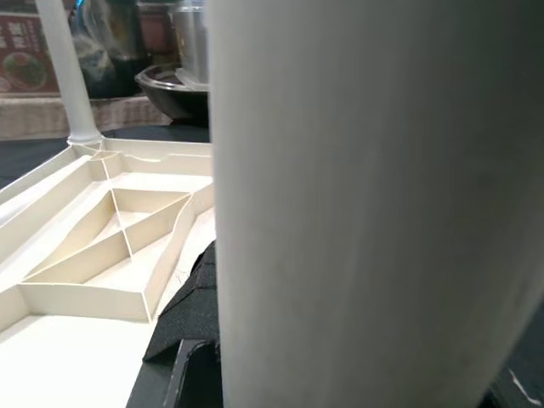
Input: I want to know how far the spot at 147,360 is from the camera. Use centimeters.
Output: approx. 6 cm
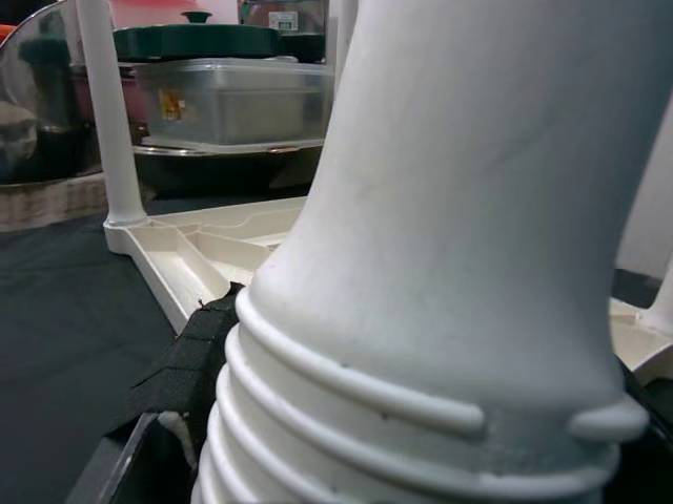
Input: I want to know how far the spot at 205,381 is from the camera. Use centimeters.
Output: approx. 7 cm
